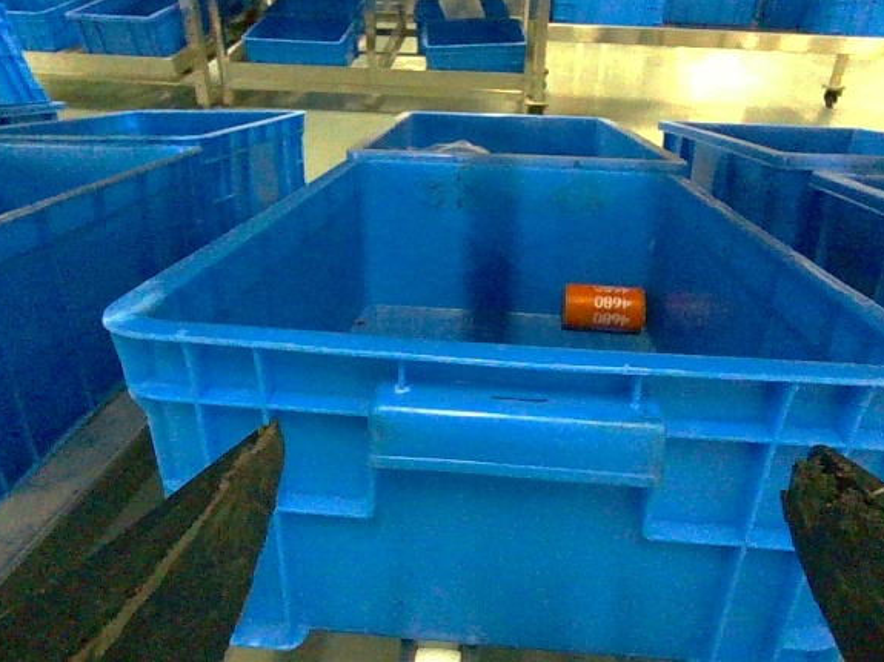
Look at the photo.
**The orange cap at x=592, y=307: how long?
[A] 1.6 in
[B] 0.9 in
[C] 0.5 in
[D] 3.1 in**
[D] 3.1 in

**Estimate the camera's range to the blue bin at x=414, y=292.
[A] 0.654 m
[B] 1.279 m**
[A] 0.654 m

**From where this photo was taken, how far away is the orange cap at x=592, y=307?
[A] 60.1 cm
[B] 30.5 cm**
[A] 60.1 cm

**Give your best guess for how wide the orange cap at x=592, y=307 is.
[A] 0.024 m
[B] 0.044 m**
[B] 0.044 m

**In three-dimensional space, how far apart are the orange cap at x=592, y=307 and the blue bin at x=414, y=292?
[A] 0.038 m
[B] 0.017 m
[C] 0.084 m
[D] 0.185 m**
[D] 0.185 m

